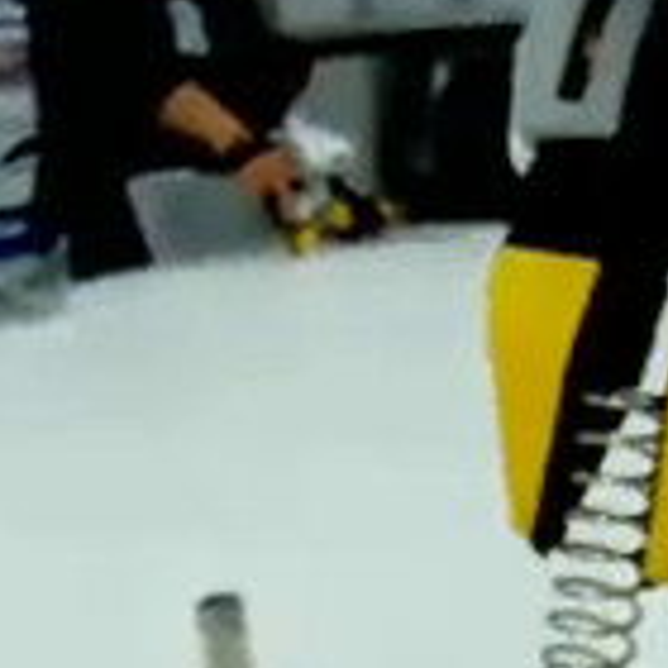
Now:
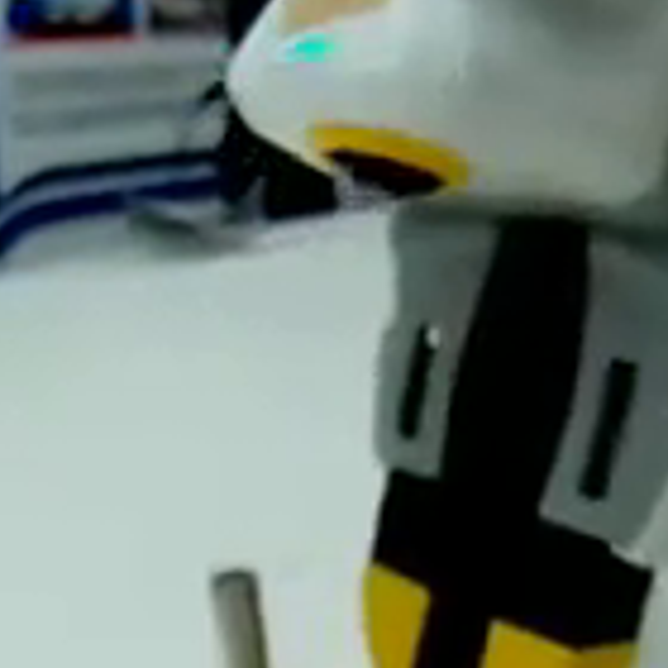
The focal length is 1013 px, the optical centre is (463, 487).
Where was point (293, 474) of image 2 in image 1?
[87, 562]
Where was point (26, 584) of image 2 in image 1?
out of view
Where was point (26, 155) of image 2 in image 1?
out of view
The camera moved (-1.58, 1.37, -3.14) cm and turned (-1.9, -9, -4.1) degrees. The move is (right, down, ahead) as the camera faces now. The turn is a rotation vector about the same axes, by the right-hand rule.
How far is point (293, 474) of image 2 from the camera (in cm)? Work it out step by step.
In image 1: (87, 562)
Lens distortion: too large to triangulate
Depth by eye ~ 44.2 cm
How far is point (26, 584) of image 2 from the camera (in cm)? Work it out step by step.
In image 1: out of view, so can't triangulate
Depth by eye ~ 33.9 cm
